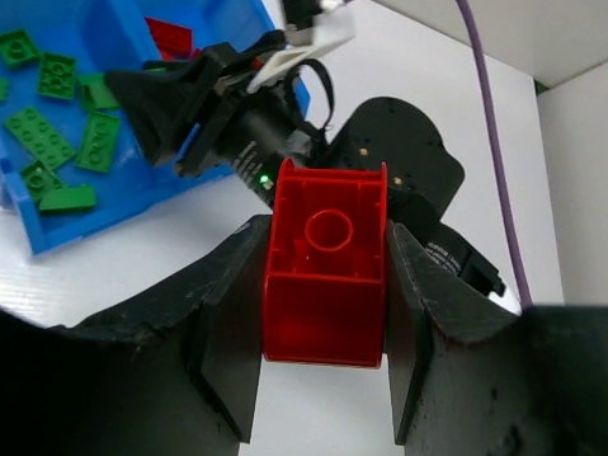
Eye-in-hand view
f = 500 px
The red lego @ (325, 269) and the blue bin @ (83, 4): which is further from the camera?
blue bin
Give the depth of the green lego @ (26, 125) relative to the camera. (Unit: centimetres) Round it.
48
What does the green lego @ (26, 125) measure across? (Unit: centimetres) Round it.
3
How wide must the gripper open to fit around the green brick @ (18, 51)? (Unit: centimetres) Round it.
3
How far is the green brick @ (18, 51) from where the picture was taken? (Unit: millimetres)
487
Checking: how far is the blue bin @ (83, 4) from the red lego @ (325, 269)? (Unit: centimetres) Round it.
49
